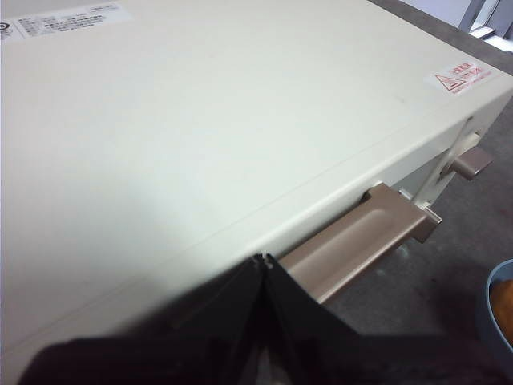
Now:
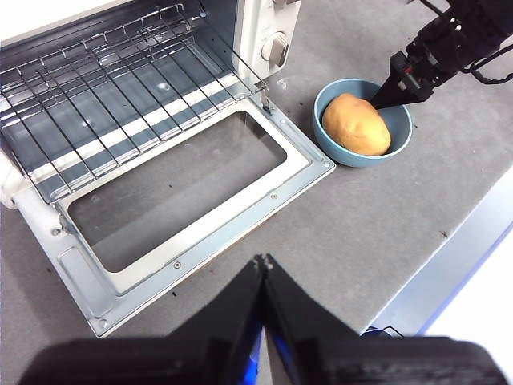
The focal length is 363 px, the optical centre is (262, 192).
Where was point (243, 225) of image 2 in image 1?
out of view
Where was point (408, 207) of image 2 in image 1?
out of view
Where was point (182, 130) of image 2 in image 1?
hidden
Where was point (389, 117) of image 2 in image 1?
out of view
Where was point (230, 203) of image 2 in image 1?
out of view
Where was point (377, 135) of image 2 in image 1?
out of view
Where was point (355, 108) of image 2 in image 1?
out of view
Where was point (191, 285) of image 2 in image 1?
out of view
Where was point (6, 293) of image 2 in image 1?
out of view
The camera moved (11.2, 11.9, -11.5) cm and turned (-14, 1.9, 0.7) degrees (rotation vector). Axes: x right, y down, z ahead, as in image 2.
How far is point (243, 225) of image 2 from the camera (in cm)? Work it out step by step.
Match in image 1: out of view, so can't triangulate
Estimated depth ≈ 36.1 cm
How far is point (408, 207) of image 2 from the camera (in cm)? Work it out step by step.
Match in image 1: out of view, so can't triangulate
Estimated depth ≈ 45.3 cm
